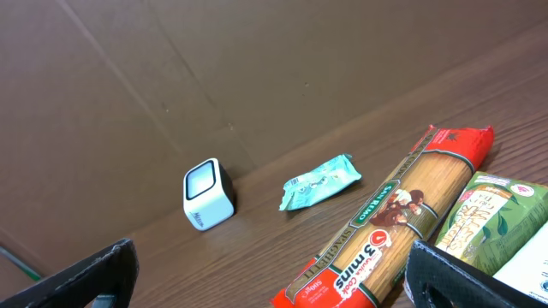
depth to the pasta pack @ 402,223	27.3 cm
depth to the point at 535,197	22.0 cm
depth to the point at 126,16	55.8 cm
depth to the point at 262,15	54.6 cm
